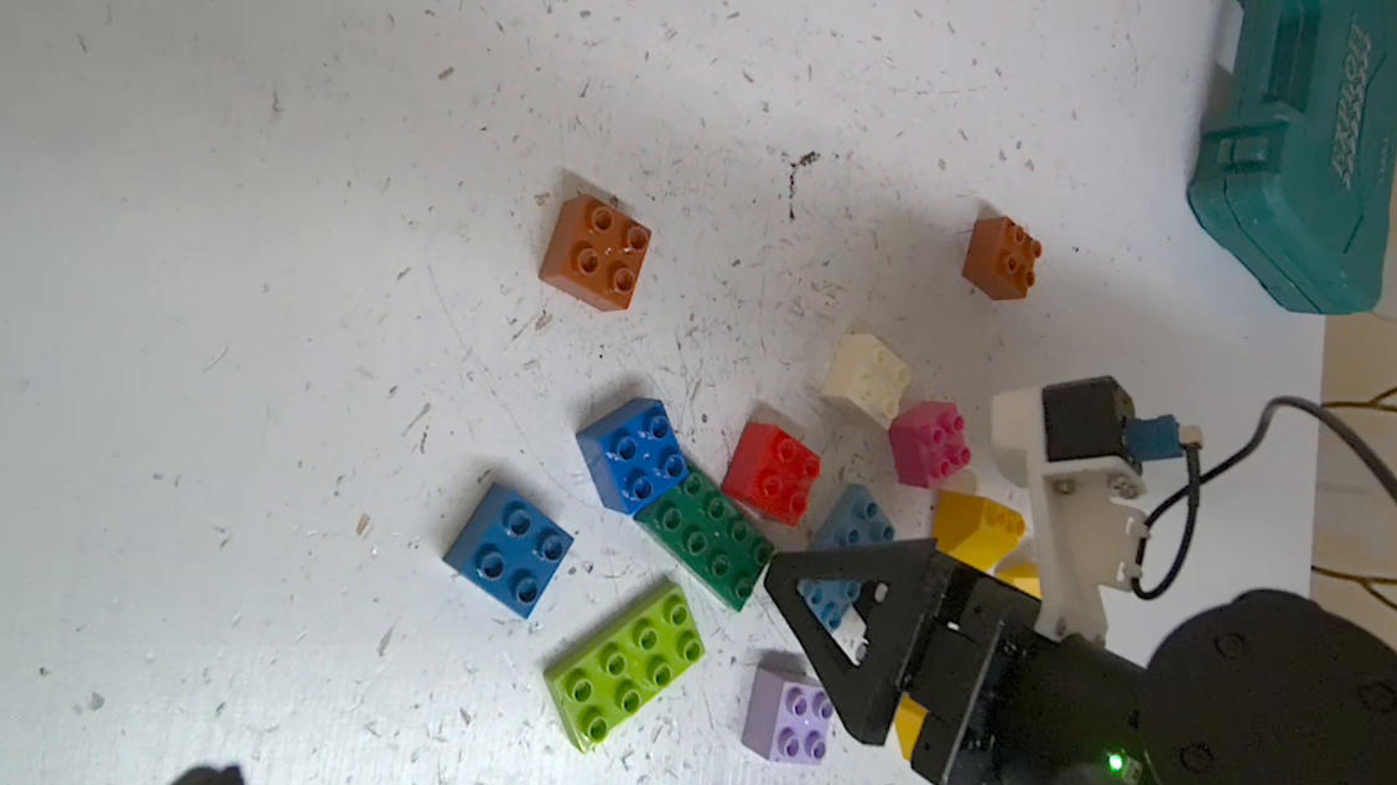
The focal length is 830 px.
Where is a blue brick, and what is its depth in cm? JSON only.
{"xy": [510, 549], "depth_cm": 29.0}
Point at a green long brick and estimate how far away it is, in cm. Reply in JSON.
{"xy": [643, 651], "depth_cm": 32.6}
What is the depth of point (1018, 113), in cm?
47.1
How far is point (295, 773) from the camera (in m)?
0.269
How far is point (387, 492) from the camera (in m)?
0.285
